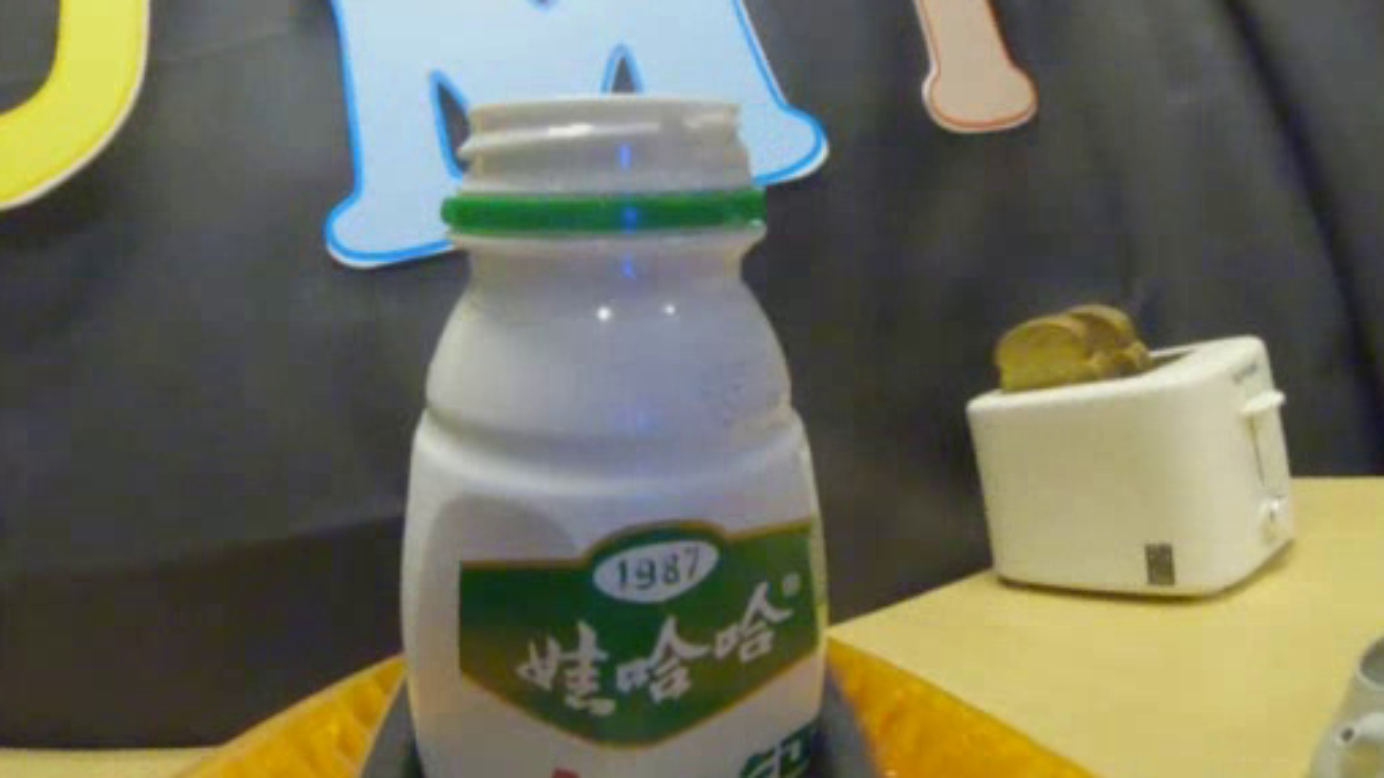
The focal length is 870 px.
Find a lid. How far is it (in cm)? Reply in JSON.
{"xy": [599, 164], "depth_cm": 9.3}
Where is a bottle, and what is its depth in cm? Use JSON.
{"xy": [610, 531], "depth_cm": 8.9}
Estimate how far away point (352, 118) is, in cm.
62.2
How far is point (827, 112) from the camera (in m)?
0.687
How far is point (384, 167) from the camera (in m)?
0.616
